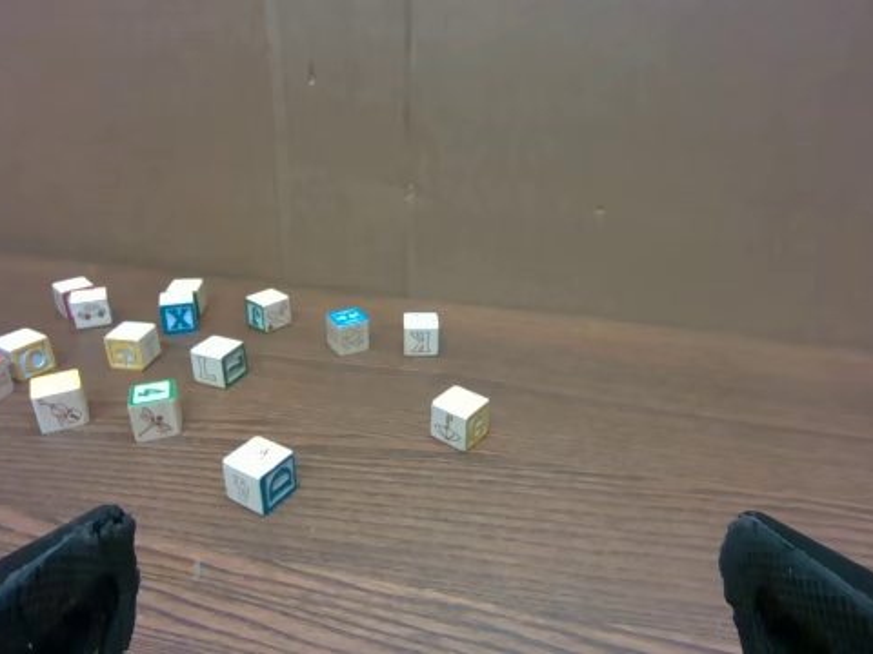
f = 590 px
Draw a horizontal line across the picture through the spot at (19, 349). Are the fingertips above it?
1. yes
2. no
2
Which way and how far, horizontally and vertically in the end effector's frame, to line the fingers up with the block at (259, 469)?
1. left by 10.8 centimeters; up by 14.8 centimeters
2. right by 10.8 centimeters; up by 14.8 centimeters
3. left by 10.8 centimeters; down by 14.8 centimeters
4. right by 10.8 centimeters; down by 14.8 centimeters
3
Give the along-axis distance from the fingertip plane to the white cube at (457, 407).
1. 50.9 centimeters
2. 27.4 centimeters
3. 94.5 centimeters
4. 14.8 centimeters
2
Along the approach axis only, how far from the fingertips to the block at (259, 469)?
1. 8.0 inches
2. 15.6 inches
1
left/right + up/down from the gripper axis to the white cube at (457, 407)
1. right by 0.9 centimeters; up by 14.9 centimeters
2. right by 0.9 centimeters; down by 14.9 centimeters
2
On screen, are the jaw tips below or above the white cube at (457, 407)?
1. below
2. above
1
